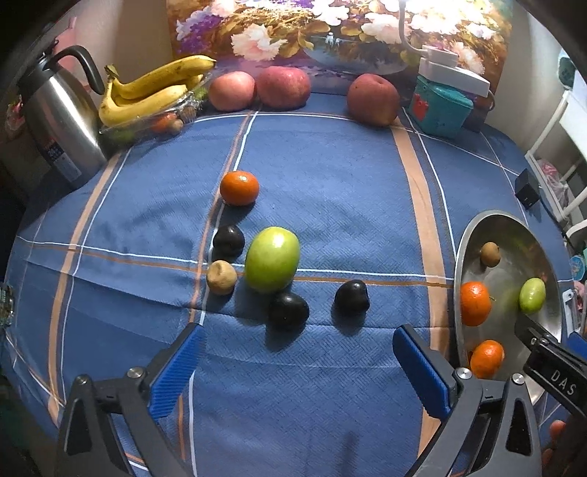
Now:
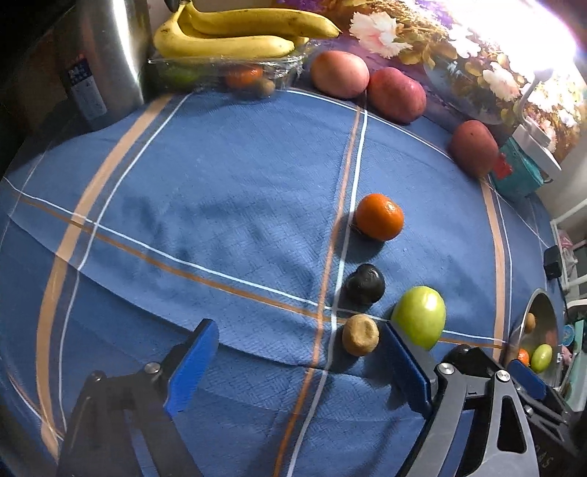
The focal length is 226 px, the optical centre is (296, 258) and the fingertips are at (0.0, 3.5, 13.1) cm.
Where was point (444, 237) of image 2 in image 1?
[324, 186]
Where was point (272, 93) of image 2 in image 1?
[181, 128]
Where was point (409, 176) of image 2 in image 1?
[287, 148]
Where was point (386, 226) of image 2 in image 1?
[241, 194]
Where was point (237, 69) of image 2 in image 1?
[156, 119]
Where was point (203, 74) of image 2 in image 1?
[136, 131]
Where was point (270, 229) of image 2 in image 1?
[170, 220]
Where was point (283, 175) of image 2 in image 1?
[181, 184]
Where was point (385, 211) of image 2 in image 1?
[238, 182]
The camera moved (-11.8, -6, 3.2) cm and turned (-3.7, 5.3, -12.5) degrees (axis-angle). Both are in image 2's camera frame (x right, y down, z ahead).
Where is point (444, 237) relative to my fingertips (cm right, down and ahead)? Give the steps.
In image 1: (324, 186)
Lens distortion: too large to triangulate
Depth by eye ~ 18.2 cm
Right of the camera ~ 14.2 cm
Down from the camera ~ -2.0 cm
From the fingertips = (right, down, depth) - fingertips = (14.2, -2.0, 18.2) - (0.0, 3.5, 13.1) = (14.2, -5.5, 5.1) cm
Is that point where the fingertips would close? no
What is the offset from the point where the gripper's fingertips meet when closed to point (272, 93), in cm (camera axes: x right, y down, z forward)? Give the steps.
In image 1: (181, 128)
Lens distortion: too large to triangulate
Depth by eye ~ 19.9 cm
Right of the camera ~ -2.7 cm
Down from the camera ~ -18.2 cm
From the fingertips = (right, down, depth) - fingertips = (-2.7, -18.2, 19.9) - (0.0, 3.5, 13.1) = (-2.7, -21.7, 6.8) cm
Is that point where the fingertips would close? no
